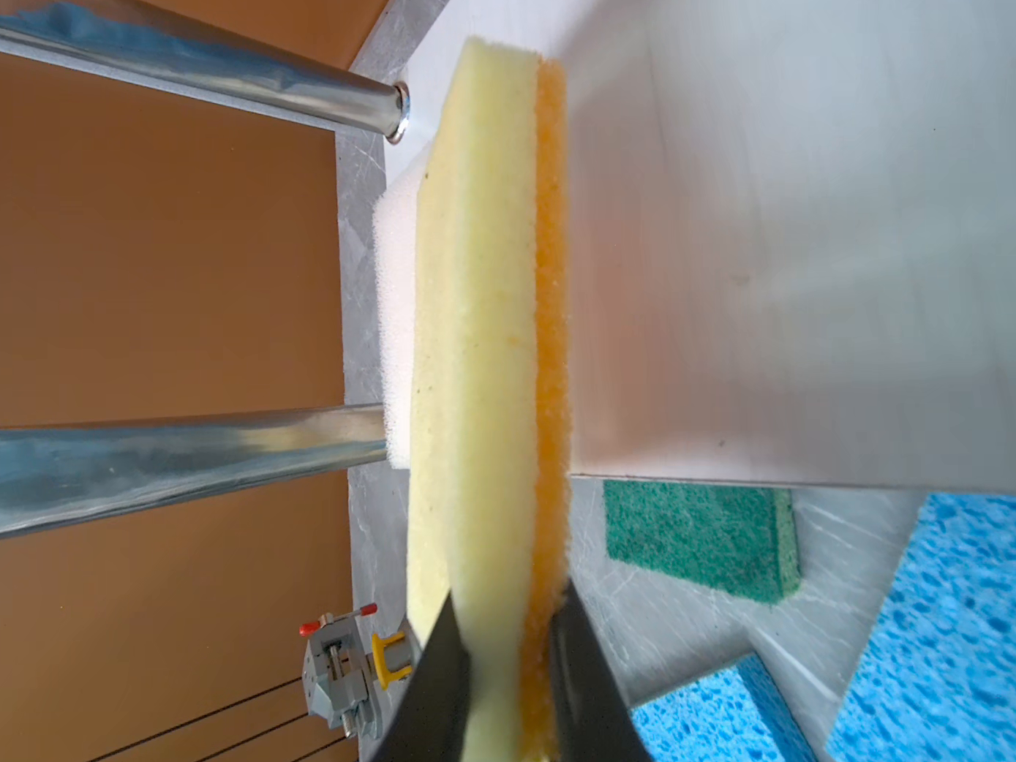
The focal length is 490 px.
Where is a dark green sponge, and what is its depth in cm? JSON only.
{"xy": [715, 537], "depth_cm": 16.7}
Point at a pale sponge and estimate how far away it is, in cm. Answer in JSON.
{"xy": [491, 417], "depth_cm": 7.9}
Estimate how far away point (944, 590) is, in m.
0.122
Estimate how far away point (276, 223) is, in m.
0.567
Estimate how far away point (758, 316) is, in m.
0.112
